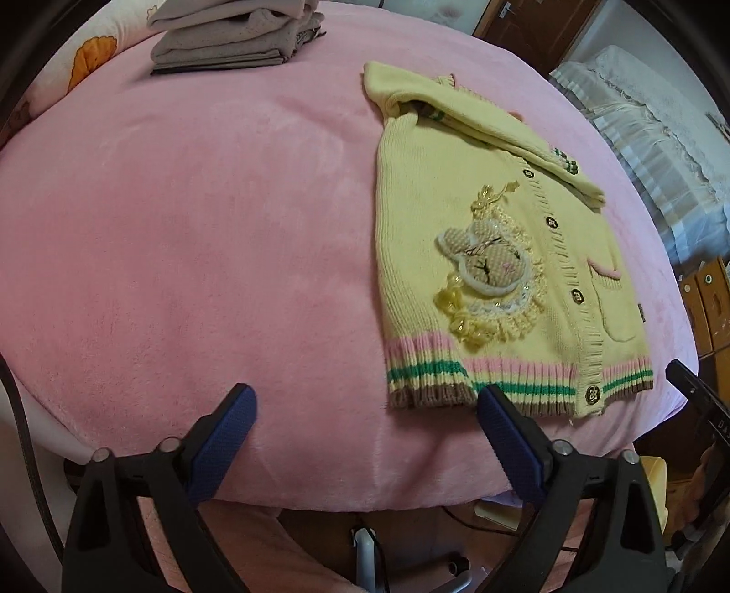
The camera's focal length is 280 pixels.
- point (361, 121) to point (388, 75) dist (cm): 10.9
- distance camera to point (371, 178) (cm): 17.9
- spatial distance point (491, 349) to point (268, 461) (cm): 12.8
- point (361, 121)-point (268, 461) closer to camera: point (268, 461)
